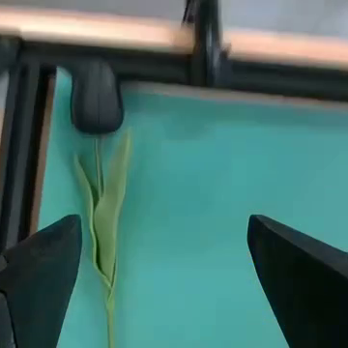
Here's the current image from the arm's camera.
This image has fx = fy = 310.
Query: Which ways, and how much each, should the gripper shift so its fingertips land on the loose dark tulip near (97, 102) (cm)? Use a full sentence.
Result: For the jaws to reach the loose dark tulip near (97, 102), they need to travel 3.7 cm to the left, 3.3 cm up and 10.1 cm forward.
